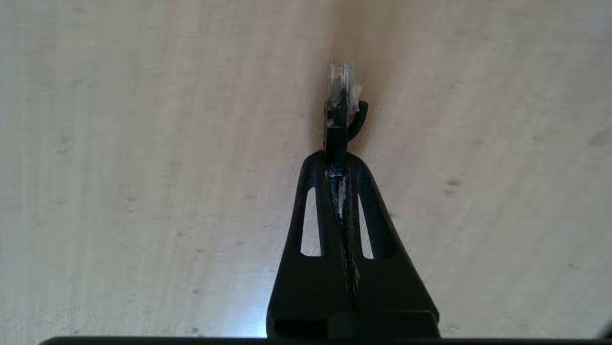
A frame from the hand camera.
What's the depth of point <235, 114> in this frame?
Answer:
11.0 cm.
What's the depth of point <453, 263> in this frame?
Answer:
13.4 cm.
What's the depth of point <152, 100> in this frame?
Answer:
11.0 cm.
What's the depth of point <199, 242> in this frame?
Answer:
13.3 cm.
